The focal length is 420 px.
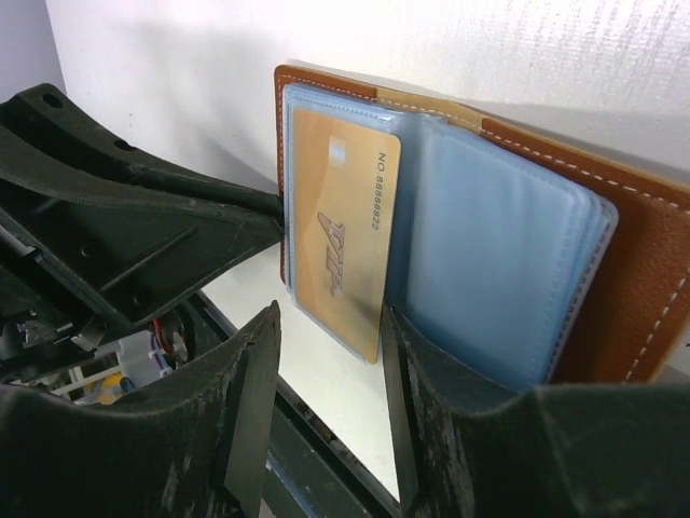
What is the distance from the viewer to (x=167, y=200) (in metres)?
0.170

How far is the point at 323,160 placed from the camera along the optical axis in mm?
141

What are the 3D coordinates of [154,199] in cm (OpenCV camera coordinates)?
(-7.7, -2.5, 16.8)

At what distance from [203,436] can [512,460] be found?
5.1cm

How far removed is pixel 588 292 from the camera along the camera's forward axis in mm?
97

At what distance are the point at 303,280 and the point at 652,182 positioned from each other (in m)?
0.126

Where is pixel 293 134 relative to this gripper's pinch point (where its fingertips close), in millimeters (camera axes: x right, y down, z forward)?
(-13, -65, 3)

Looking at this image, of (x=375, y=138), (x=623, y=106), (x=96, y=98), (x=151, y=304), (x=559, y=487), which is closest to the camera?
(x=559, y=487)

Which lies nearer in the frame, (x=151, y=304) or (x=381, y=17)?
(x=381, y=17)

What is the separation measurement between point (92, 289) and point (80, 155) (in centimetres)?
5.8

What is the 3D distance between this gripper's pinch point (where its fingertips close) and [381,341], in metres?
0.021

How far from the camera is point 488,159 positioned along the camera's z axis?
9.7 centimetres

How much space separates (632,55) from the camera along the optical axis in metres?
0.085

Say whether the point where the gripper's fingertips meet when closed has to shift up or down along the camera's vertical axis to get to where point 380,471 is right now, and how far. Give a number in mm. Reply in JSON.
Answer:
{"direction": "down", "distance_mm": 82}

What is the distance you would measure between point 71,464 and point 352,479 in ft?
0.742

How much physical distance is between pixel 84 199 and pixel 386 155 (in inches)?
4.60

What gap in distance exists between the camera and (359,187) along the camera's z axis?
131mm

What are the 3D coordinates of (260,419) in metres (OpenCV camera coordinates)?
(-0.024, 0.043, 0.115)

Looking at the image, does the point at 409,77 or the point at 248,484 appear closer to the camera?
the point at 248,484

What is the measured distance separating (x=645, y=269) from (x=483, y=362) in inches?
1.73

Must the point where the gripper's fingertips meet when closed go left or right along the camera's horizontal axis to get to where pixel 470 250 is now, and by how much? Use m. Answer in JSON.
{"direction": "right", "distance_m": 0.037}

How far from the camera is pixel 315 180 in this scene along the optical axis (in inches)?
5.88

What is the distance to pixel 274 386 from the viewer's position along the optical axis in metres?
0.136

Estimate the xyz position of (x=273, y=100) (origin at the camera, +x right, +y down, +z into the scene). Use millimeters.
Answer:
(-33, -70, 185)

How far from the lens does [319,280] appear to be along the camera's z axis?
167 millimetres

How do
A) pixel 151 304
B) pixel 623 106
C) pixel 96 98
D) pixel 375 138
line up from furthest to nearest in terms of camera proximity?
pixel 96 98 → pixel 151 304 → pixel 375 138 → pixel 623 106

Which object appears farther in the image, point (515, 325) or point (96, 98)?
point (96, 98)
